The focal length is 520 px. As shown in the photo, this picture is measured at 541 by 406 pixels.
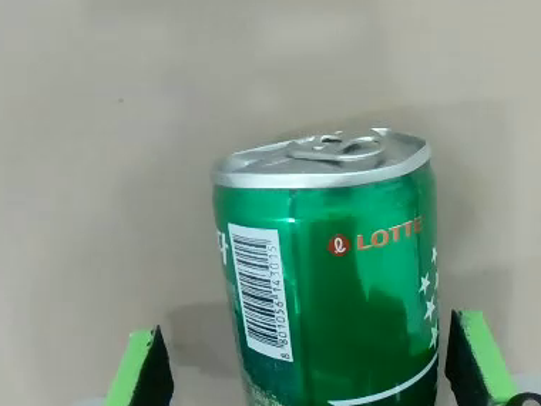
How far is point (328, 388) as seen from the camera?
0.335ft

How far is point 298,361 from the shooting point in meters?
0.10

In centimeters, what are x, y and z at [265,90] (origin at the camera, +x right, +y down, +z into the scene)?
(-0.1, -3.0, 13.4)

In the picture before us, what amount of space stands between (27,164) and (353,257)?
98mm

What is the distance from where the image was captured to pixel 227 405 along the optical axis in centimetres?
15.9

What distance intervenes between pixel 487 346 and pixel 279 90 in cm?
8.5

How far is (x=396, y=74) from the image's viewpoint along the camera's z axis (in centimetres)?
13.3

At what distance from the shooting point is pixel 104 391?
157 millimetres

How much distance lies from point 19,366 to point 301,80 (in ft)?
0.43

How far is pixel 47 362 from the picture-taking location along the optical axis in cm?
15.4

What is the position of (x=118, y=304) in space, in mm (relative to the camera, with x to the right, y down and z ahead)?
(-46, 30, 149)

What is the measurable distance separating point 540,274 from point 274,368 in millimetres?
97

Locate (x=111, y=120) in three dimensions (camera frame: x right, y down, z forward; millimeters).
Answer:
(-43, -22, 135)

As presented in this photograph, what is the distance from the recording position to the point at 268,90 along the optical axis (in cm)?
13.4

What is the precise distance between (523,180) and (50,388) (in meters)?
0.17

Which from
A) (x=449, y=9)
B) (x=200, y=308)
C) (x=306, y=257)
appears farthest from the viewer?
(x=200, y=308)

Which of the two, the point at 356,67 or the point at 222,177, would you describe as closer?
the point at 222,177

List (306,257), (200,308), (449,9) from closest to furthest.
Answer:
1. (306,257)
2. (449,9)
3. (200,308)

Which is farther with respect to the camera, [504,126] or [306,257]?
[504,126]

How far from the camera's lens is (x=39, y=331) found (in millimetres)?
151

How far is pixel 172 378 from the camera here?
144 mm

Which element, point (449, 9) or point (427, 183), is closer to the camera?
point (427, 183)

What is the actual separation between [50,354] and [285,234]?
4.10 inches
